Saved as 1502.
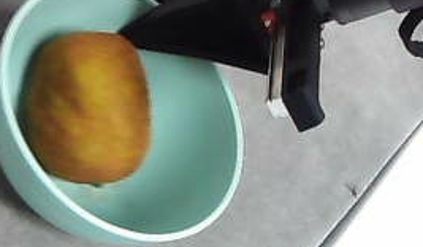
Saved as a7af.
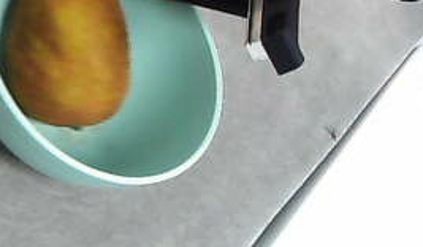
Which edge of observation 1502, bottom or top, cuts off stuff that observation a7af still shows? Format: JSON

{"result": "bottom"}

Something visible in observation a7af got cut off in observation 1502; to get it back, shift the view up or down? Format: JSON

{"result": "down"}

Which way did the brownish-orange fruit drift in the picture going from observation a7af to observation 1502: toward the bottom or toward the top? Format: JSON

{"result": "toward the bottom"}

